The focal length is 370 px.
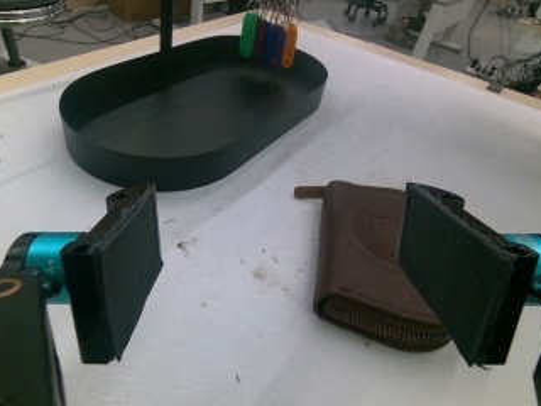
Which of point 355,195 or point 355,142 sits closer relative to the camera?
point 355,195

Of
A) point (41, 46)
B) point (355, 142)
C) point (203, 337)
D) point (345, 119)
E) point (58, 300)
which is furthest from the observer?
point (41, 46)

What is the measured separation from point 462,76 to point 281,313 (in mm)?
564

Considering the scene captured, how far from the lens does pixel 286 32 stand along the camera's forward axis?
38.0 centimetres

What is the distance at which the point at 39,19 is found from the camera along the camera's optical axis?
0.896 metres

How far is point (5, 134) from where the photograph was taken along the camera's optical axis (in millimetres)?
276

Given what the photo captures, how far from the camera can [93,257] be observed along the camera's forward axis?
67 mm

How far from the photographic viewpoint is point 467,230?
83 mm

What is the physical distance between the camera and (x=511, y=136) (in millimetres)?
433

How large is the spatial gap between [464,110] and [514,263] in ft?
1.497

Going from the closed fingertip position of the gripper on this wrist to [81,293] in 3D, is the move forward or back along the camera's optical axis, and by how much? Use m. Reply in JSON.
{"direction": "back", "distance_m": 0.045}

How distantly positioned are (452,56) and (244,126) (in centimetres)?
299.3

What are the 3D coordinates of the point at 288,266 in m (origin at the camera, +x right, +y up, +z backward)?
(0.011, -0.039, -0.228)

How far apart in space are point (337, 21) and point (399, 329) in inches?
131.46

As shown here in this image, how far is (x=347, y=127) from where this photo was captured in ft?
1.240

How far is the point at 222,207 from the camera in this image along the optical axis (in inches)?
10.14

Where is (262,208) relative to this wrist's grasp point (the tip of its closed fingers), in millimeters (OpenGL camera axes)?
(-8, 3, -150)

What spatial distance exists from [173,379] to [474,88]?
1.797 ft

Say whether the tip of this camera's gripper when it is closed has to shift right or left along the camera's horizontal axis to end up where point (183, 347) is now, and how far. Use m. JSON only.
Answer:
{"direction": "left", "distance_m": 0.045}

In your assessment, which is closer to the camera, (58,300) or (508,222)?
(58,300)

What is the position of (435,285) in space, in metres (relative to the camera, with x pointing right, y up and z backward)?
(0.041, -0.020, -0.094)

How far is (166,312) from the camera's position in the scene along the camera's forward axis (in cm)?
19.0

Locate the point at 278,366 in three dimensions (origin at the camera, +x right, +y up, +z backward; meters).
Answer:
(0.004, -0.080, -0.180)

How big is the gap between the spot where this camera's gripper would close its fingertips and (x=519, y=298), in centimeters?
6.2

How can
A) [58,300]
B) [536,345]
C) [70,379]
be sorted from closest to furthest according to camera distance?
[58,300], [70,379], [536,345]

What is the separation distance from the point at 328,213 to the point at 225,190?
0.079m

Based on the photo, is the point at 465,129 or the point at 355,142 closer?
the point at 355,142
